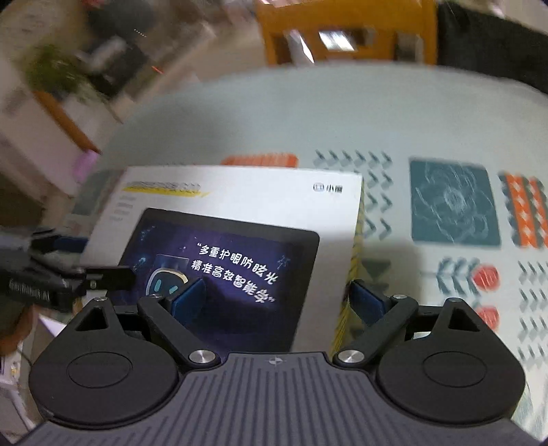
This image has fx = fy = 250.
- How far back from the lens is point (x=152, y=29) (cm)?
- Close to 202.1 cm.
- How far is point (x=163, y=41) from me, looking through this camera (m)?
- About 2.229 m.
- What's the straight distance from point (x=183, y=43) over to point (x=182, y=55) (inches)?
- roughly 6.8 in
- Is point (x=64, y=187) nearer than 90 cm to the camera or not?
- No
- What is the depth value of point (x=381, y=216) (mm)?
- The depth is 208 mm.
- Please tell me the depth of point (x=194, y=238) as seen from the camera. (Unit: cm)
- It's about 14.9 cm away.
